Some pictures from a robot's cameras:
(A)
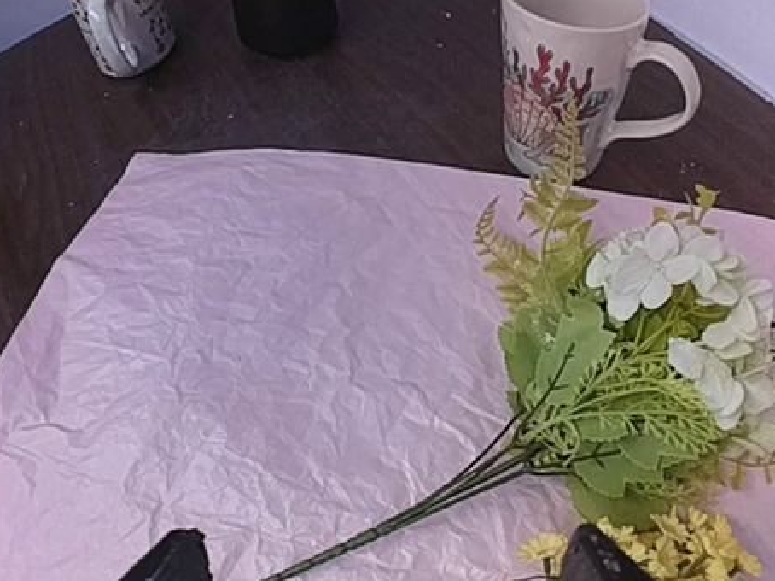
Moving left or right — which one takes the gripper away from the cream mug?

left

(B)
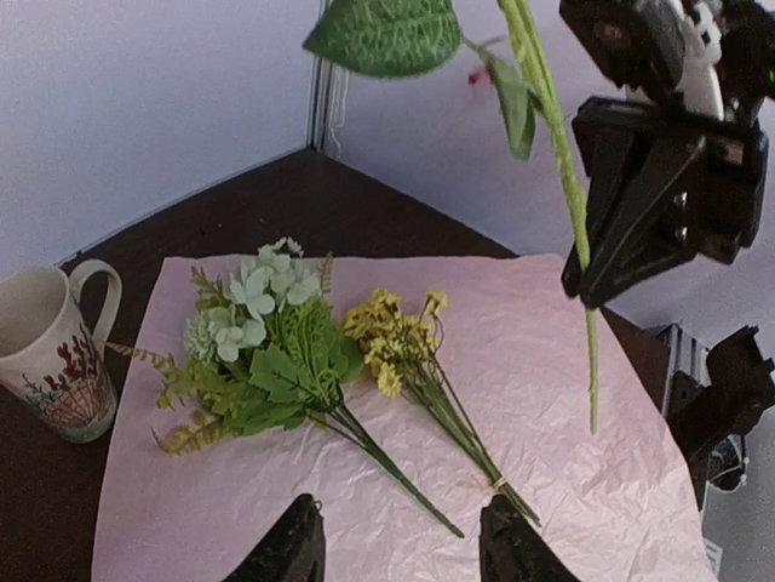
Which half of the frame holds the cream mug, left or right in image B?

left

